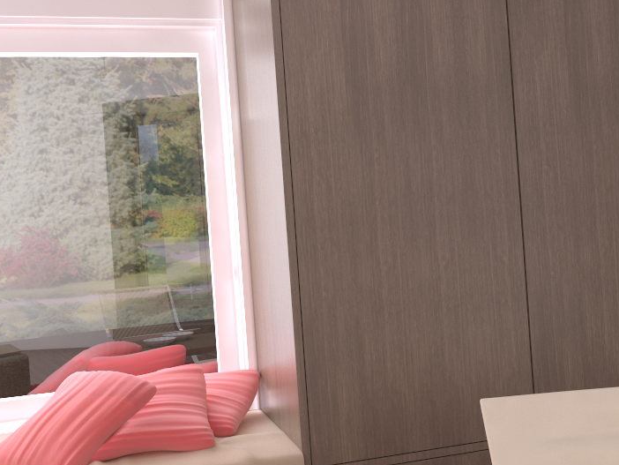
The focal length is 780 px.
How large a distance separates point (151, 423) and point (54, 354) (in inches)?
25.1

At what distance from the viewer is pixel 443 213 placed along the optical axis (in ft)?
7.21

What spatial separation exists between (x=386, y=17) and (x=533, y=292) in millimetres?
895

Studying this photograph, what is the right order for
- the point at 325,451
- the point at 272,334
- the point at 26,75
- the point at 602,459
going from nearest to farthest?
1. the point at 602,459
2. the point at 325,451
3. the point at 272,334
4. the point at 26,75

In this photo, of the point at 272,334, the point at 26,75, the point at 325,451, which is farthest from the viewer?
the point at 26,75

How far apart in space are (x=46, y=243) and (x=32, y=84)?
20.8 inches

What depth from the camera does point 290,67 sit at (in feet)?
6.89

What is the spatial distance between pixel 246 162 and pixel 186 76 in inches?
16.1

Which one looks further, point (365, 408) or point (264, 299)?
point (264, 299)

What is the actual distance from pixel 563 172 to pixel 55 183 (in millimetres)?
1633

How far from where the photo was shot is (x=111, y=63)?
269cm

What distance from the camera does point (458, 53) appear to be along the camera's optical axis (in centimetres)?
222

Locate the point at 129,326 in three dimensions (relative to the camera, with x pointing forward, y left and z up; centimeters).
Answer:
(268, 61, -32)

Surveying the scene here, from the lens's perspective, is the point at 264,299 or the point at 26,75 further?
the point at 26,75

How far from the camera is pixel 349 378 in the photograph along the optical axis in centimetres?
212

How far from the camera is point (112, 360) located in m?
2.66

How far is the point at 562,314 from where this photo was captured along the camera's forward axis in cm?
228

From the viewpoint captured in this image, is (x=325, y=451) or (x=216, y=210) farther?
(x=216, y=210)

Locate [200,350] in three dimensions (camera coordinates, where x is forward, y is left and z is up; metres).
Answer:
(2.74, 0.38, -0.41)

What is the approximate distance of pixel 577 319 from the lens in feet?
7.53

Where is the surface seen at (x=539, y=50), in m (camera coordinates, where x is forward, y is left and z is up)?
(2.29, -0.68, 0.54)

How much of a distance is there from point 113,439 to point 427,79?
4.28 ft

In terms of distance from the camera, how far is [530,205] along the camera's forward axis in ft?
7.44
